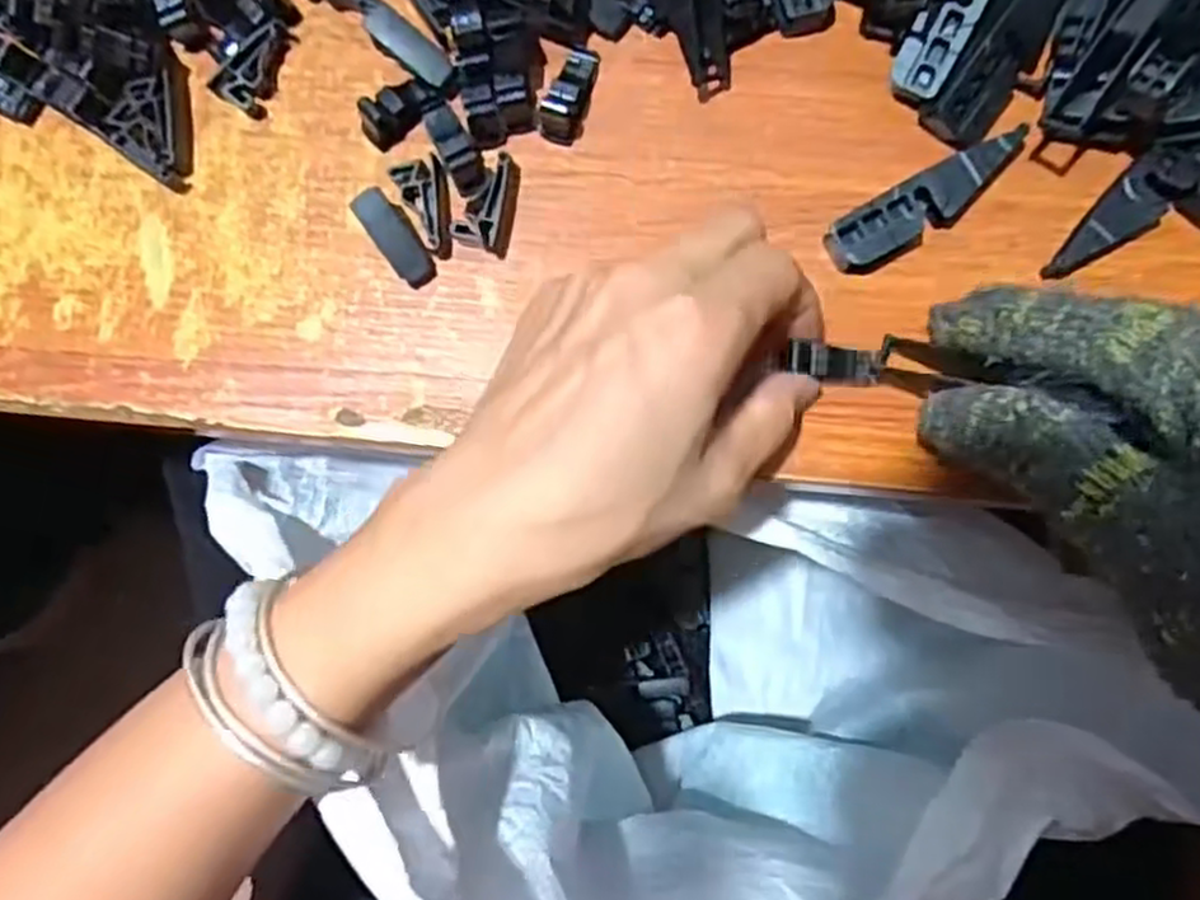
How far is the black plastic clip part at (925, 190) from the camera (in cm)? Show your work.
Edge pixels: (825, 249), (1029, 131)
Actual size ≈ 7.1 cm
Size in the image = √((1029 - 825)² + (249 - 131)²) = 236 px
Focal length ≈ 900 px
Distance = focal length · actual size / size in the image = 900 · 7.1 / 236 = 27.1 cm
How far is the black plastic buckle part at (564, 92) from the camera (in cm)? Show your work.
Edge pixels: (581, 50), (554, 143)
Actual size ≈ 3.0 cm
Size in the image = √((581 - 554)² + (143 - 50)²) = 97 px
Distance = focal length · actual size / size in the image = 900 · 3.0 / 97 = 27.8 cm
